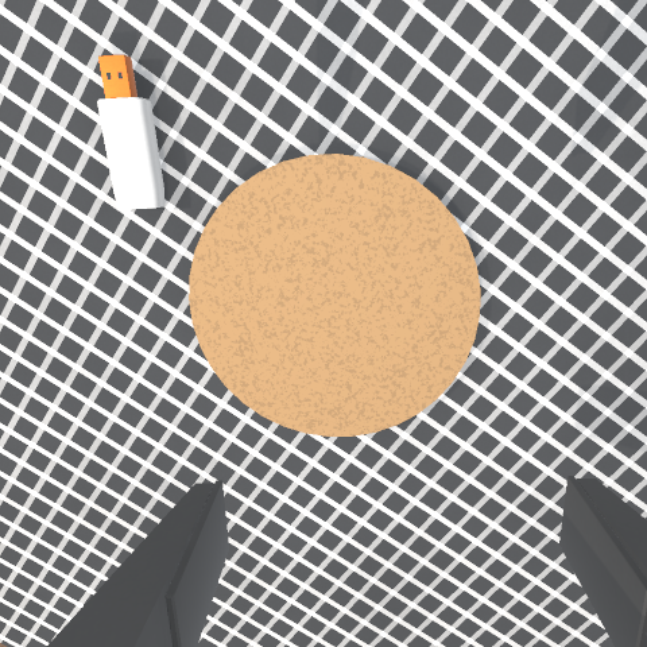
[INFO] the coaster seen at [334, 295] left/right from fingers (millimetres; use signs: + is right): -15
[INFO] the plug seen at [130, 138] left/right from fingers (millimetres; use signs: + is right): -77
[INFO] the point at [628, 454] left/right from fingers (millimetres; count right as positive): 95
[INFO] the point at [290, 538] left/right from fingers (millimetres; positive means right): -35
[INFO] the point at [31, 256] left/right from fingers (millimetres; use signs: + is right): -123
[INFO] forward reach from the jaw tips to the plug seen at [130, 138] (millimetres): 81
